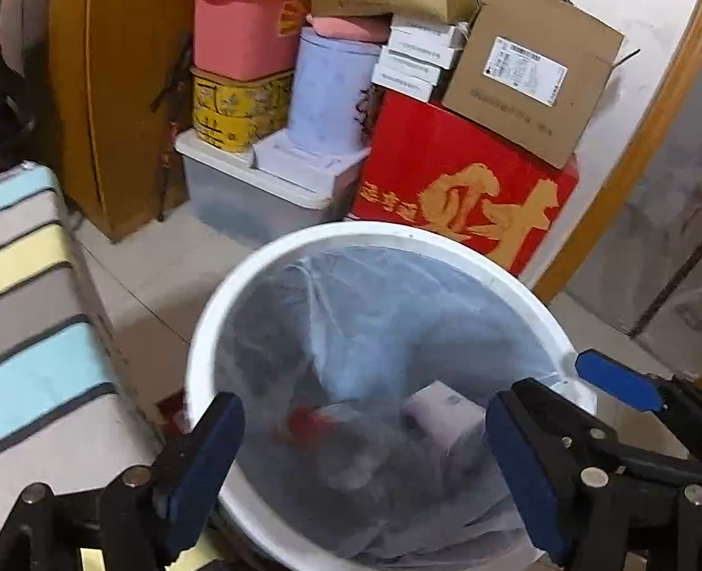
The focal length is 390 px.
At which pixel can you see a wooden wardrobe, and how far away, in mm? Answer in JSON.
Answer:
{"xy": [128, 47], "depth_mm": 575}

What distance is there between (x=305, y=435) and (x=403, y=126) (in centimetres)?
59.6

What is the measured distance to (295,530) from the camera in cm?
13.8

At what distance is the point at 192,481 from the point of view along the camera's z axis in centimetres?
7.3

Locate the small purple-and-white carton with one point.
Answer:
(441, 412)

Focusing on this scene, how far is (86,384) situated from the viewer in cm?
16.3

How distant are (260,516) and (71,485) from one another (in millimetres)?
93

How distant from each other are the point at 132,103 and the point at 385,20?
0.544 m

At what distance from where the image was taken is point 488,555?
14.8 cm

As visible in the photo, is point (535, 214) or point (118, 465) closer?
point (118, 465)

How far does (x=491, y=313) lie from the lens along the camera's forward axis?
0.283m

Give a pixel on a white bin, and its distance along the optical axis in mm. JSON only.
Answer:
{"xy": [369, 231], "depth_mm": 276}

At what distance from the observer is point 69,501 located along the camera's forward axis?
61 millimetres

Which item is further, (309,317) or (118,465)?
(309,317)

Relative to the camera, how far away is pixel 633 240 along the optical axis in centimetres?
91.0

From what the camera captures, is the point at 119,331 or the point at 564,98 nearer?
the point at 564,98

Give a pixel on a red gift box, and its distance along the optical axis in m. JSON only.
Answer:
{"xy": [464, 198], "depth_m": 0.720}

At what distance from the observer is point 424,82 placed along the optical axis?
2.008 feet

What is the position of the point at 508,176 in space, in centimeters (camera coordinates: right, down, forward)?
(28.3, -19.8, 64.8)

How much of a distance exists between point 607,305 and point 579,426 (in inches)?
46.50

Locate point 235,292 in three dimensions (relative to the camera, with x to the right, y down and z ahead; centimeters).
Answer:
(-6.5, 0.4, 21.2)

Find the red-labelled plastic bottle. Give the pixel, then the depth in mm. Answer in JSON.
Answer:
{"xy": [306, 421], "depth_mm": 287}
